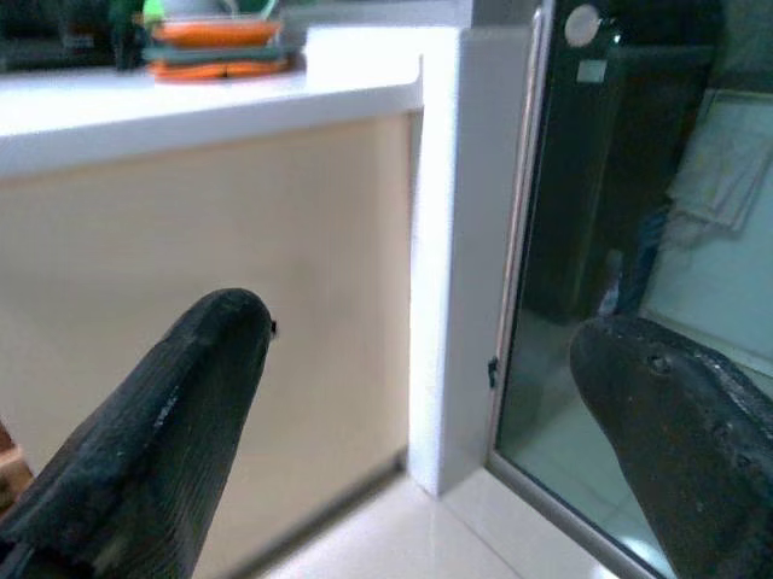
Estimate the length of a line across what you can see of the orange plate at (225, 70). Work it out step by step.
Real size ≈ 18.6 cm
Edge pixels: (154, 72), (285, 69)
Apparent size = sqrt((285 - 154)^2 + (72 - 69)^2) = 131 px
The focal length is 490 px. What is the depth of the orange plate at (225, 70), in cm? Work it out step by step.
Depth = focal length * real size / apparent size = 490 * 18.6 / 131 = 69.6 cm
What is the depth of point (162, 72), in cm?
68.9
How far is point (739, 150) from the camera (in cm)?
94.9
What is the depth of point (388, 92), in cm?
57.9
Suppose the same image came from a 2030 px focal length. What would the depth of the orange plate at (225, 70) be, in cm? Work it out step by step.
Depth = focal length * real size / apparent size = 2030 * 18.6 / 131 = 288.2 cm
